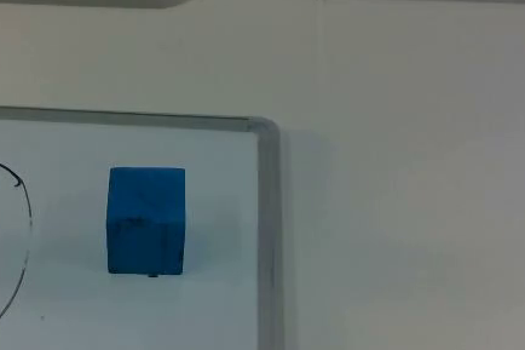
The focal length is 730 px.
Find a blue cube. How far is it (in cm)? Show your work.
Position in the image: (146, 196)
Endpoints: (145, 168), (145, 274)
Span in the image = 274 - 168 = 106 px
Physical span: about 6.8 cm
Distance = focal length * physical span / span in the image = 730 * 6.8 / 106 = 46.8 cm
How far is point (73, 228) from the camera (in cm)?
51.2
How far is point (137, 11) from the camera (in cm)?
70.3
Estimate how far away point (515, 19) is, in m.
0.68
